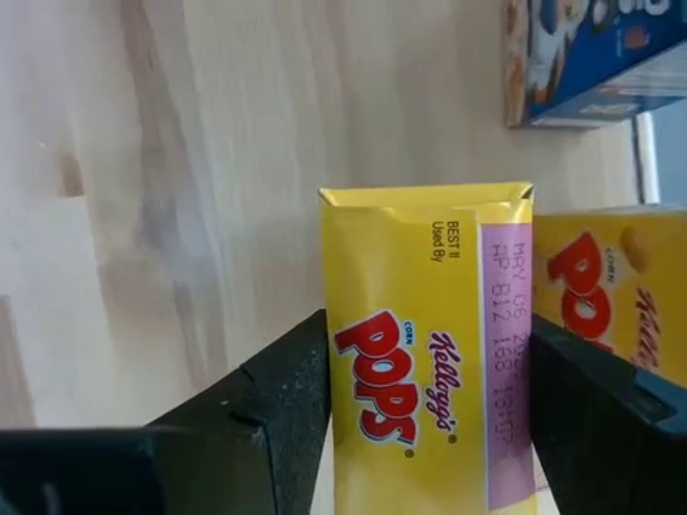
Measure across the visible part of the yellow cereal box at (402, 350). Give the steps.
Real size ≈ 3.8 cm
Edges: (330, 352), (526, 348)
Apparent size = √((526 − 330)² + (352 − 348)²) = 196 px
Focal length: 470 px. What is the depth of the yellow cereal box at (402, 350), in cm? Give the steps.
Depth = focal length × real size ÷ apparent size = 470 × 3.8 ÷ 196 = 9.1 cm
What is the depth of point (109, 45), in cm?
23.2
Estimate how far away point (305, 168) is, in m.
0.204
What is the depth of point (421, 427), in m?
0.088
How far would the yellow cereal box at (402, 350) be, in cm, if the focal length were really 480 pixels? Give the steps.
Depth = focal length × real size ÷ apparent size = 480 × 3.8 ÷ 196 = 9.3 cm
